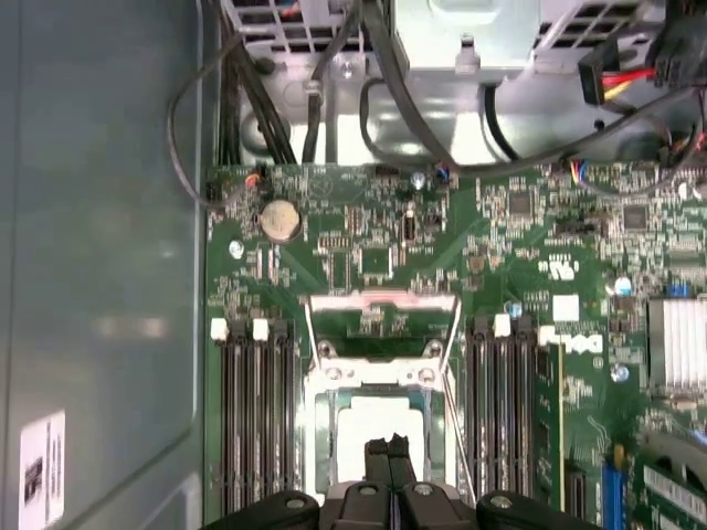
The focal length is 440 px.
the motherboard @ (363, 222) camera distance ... 22.6 centimeters
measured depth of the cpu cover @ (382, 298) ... 22.1 centimeters
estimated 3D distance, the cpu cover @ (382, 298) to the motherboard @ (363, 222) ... 4.0 centimeters
